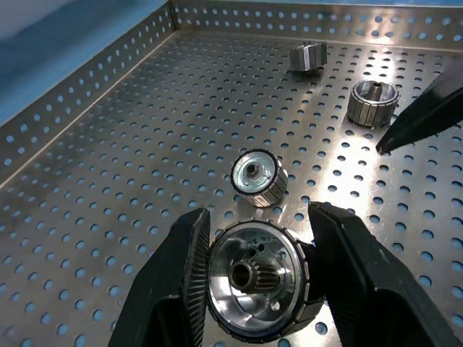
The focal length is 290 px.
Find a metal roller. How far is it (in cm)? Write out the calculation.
Location: (373, 99)
Edge pixels: (349, 98), (394, 108)
Span in pixels = sqrt((394 - 349)**2 + (108 - 98)**2) = 46 px
True span ~ 3.7 cm
Depth = focal length * true span / span in pixels = 290 * 3.7 / 46 = 23.3 cm
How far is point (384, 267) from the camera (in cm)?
6.4
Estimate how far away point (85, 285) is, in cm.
19.3
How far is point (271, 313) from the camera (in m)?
0.083
